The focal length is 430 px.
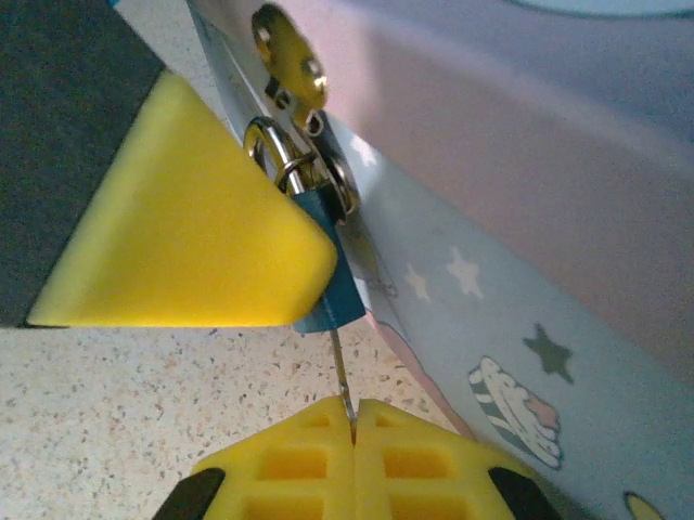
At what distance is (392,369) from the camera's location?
143 mm

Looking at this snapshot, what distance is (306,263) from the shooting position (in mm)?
70

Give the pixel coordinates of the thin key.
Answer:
[339,374]

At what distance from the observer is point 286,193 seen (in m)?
0.084

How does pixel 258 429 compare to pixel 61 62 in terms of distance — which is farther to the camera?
pixel 258 429

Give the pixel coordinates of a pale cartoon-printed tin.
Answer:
(521, 217)

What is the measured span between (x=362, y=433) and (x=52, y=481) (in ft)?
0.595

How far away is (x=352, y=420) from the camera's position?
80mm

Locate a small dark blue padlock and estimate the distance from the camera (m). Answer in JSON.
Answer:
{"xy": [345, 297], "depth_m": 0.080}

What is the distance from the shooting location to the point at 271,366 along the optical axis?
0.163 meters

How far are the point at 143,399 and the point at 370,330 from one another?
0.350ft

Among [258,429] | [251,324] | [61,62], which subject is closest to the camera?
[61,62]

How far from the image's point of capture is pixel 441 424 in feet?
0.423

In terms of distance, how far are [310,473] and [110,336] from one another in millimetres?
178

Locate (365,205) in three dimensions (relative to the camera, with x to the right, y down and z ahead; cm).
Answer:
(0.3, -1.1, 7.7)

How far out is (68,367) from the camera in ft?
0.695

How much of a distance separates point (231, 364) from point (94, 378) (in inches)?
3.16

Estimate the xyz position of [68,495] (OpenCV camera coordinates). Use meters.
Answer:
(-0.116, 0.096, 0.175)

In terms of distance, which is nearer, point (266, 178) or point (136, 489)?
point (266, 178)

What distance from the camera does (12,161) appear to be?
0.157ft
